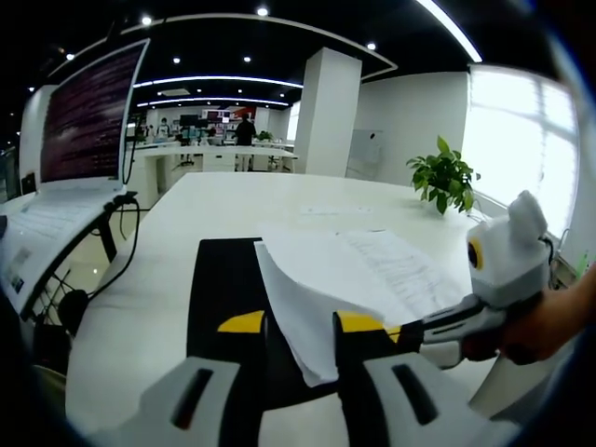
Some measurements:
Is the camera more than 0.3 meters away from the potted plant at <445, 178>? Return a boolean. true
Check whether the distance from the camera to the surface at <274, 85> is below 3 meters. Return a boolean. false
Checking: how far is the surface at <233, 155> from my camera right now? 2.11 meters
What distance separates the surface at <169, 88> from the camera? 3.84 meters
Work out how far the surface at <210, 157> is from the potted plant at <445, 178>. 2.23 meters
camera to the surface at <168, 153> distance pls 1.84 meters
